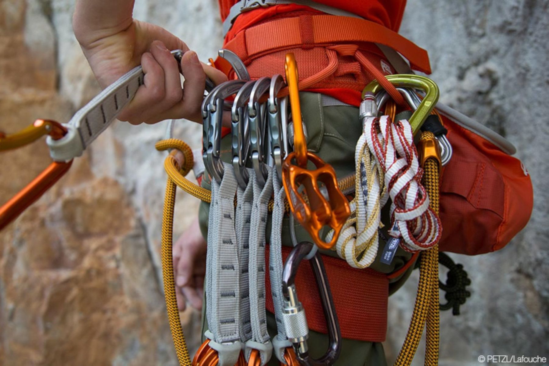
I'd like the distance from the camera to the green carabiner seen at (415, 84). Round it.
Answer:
about 0.58 m
